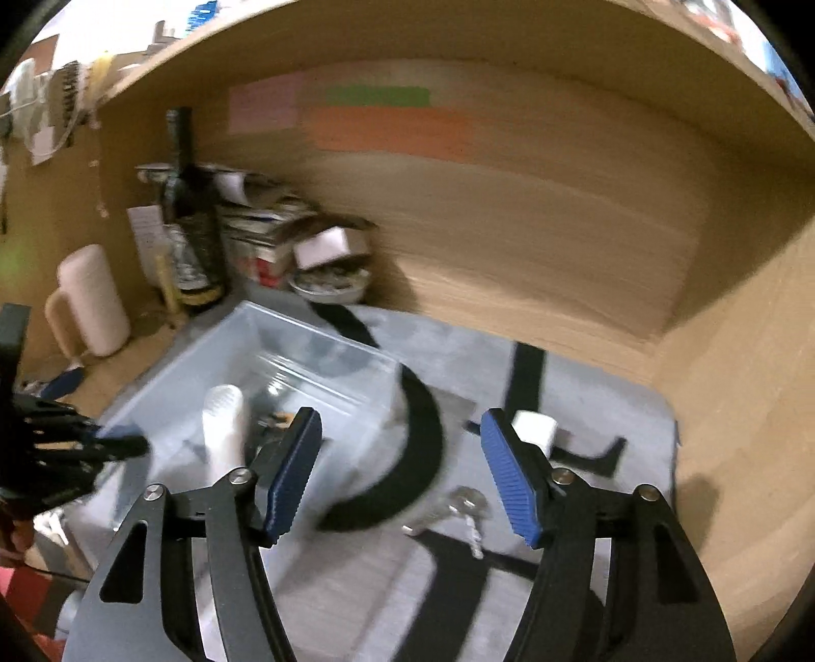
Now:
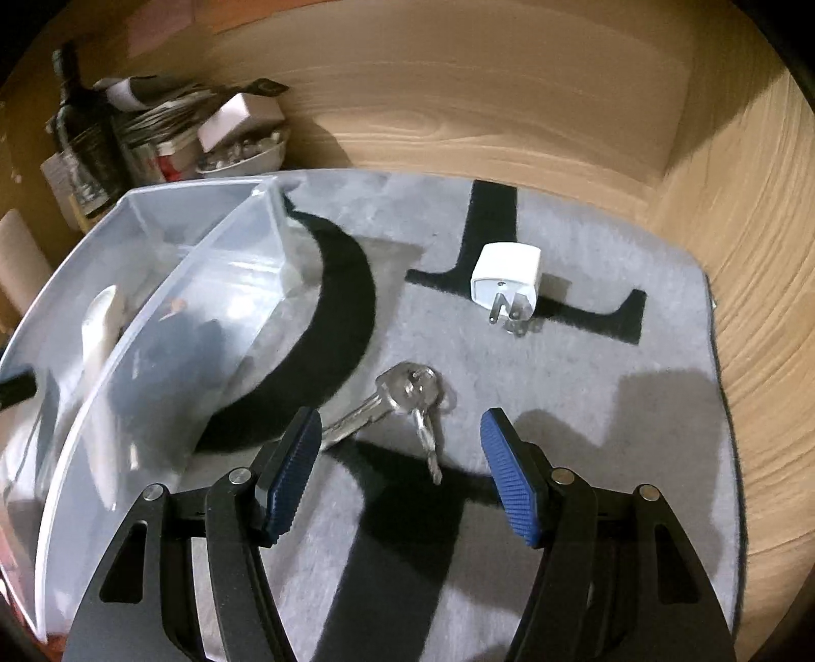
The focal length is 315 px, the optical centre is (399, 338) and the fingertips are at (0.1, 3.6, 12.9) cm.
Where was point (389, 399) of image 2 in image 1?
[450, 506]
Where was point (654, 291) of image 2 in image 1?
[633, 438]
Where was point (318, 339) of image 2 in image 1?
[405, 465]
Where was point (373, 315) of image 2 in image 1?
[441, 452]
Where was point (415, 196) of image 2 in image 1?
[472, 356]
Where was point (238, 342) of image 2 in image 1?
[345, 457]
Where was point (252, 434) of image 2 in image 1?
[358, 524]
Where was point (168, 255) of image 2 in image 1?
[270, 363]
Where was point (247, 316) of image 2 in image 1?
[350, 438]
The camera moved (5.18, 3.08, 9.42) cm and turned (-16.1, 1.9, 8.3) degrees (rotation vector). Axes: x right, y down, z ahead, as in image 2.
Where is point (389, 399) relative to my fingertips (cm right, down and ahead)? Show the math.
Same point in image 1: (450, 506)
Lens distortion: too large to triangulate
Estimated depth ≈ 15.0 cm
Right of the camera = (x − centre x) × depth / focal length = (389 − 399) × 15.0 / 315 = -0.5 cm
Down from the camera = (y − centre y) × depth / focal length = (399 − 338) × 15.0 / 315 = 2.9 cm
Offset = (right, down, depth) − fingertips = (-0.5, 2.9, 15.0) − (0.1, 3.6, 12.9) = (-0.6, -0.7, 2.1) cm
Between the fingers? no
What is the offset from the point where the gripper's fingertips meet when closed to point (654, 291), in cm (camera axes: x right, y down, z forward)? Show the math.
Same point in image 1: (633, 438)
Lens distortion: too large to triangulate
Estimated depth ≈ 18.2 cm
Right of the camera ≈ 19.7 cm
Down from the camera ≈ -3.6 cm
Offset = (right, down, depth) − fingertips = (19.7, -3.6, 18.2) − (0.1, 3.6, 12.9) = (19.6, -7.2, 5.3) cm
Between the fingers? no
